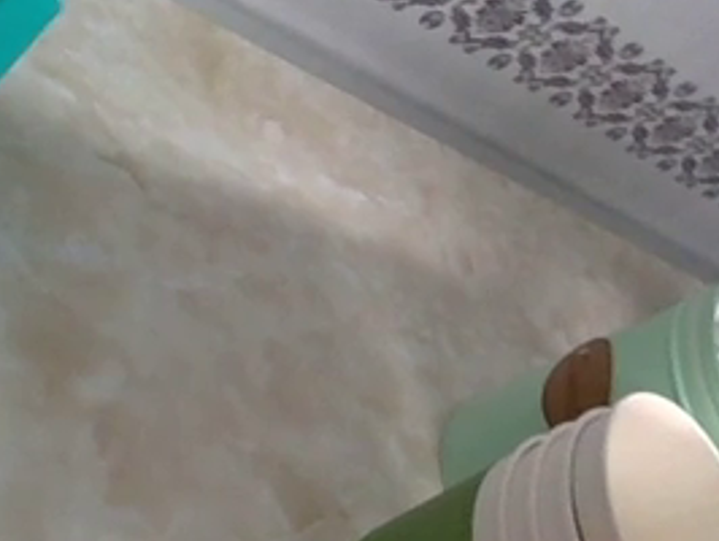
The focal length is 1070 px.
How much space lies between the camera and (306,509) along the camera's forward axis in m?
0.46

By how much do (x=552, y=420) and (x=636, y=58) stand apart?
11.32 inches

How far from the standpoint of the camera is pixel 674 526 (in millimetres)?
369

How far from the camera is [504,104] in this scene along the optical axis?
0.70 m

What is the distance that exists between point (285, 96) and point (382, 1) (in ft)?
0.29

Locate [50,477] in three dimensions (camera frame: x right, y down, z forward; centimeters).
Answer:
(-11.2, 7.5, 38.3)

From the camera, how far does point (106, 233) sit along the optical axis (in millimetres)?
448

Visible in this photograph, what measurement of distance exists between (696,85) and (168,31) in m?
0.35

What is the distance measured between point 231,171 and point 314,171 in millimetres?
58

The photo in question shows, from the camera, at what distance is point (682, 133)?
2.428 feet

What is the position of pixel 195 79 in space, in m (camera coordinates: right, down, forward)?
(-0.081, -0.094, 0.528)

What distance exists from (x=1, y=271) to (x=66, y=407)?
58 mm

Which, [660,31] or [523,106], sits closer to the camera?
[660,31]

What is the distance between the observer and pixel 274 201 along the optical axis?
0.53 metres

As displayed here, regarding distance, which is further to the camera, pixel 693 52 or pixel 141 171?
pixel 693 52

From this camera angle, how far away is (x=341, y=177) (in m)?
0.57

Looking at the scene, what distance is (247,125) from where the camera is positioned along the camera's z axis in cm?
54.0

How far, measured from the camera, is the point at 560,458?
366 millimetres

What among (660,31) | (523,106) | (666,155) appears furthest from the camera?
(666,155)

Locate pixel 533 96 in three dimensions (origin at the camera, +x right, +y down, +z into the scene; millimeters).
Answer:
(113, -113, 693)

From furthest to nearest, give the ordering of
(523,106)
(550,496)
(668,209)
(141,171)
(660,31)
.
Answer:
1. (668,209)
2. (523,106)
3. (660,31)
4. (141,171)
5. (550,496)

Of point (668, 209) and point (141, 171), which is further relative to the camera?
point (668, 209)

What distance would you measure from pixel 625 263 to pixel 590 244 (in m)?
0.04
